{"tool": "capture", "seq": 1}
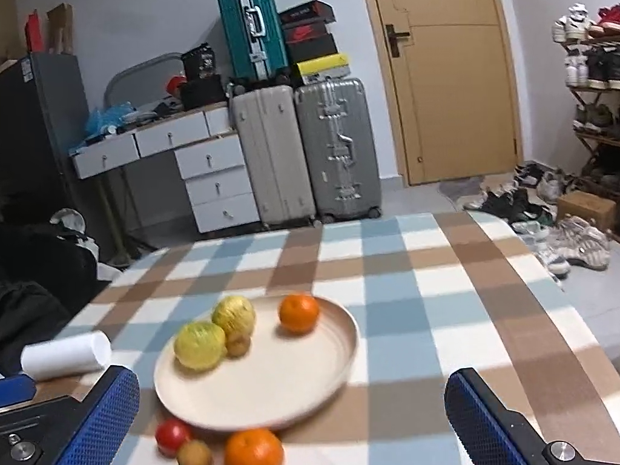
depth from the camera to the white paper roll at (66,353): 0.392 m
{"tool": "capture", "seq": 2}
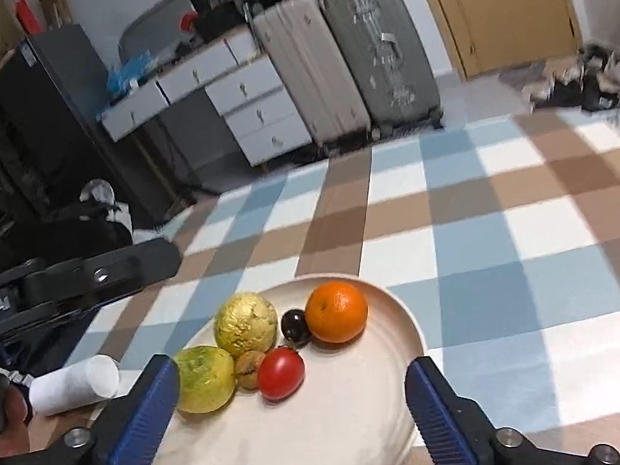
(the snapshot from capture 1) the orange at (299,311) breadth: 0.044 m
